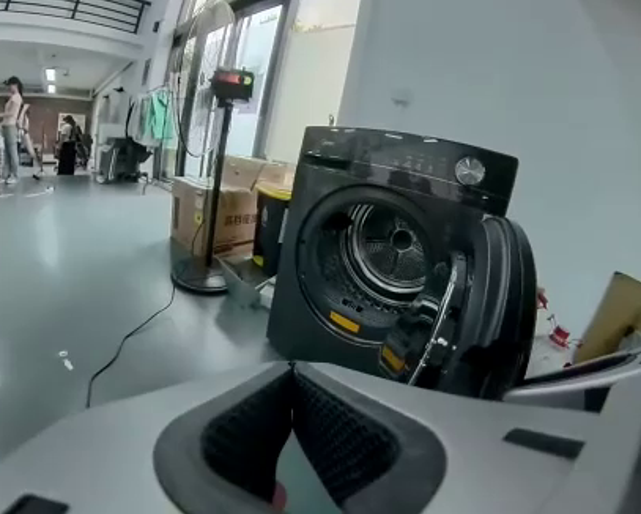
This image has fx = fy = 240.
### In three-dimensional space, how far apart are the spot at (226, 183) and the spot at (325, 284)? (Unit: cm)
About 130.1cm

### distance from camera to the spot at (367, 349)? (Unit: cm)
About 71.8cm

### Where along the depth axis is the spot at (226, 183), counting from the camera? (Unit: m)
About 1.677m

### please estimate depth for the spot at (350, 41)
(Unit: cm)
About 150.6cm

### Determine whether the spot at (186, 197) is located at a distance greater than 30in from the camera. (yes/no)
Yes

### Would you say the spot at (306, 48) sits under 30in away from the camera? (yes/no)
No

